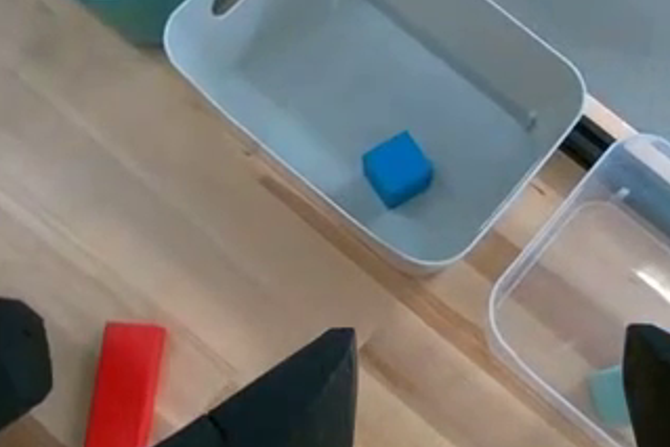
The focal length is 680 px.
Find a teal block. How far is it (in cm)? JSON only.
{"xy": [605, 380], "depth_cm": 40.9}
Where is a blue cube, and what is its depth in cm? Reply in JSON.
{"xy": [395, 164], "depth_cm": 39.6}
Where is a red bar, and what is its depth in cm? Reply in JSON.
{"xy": [135, 341], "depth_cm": 37.4}
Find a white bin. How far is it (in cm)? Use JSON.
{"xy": [335, 38], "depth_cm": 44.9}
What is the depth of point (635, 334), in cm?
10.3
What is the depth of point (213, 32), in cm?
39.6
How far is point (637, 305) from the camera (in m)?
0.42
